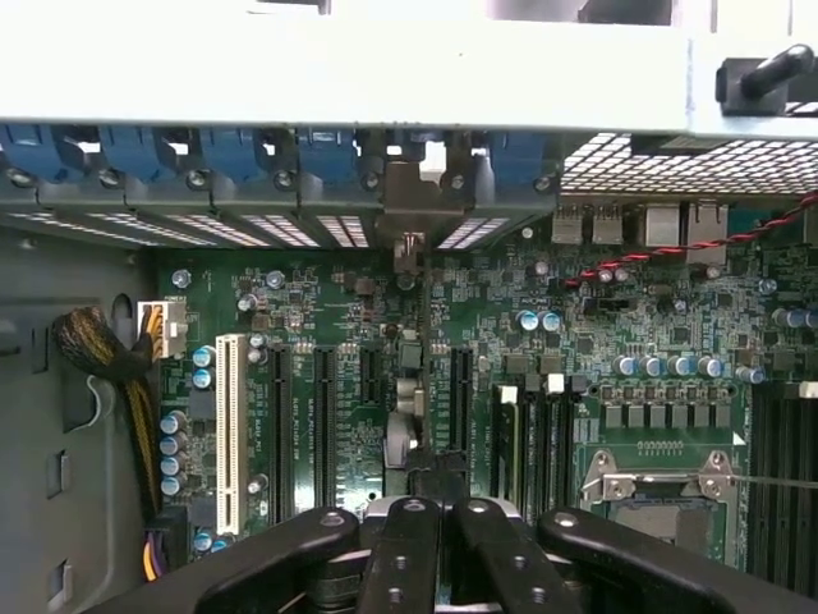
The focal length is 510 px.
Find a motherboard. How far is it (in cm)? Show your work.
Position in the image: (597, 395)
Edge pixels: (161, 386), (751, 398)
Size in pixels = sqrt((751 - 161)**2 + (398 - 386)**2) = 590 px
Physical size ~ 27.5 cm
Distance from the camera = focal length * physical size / size in pixels = 510 * 27.5 / 590 = 23.8 cm
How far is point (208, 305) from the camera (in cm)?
22.5
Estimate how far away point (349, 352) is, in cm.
22.8
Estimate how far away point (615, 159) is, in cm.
15.0
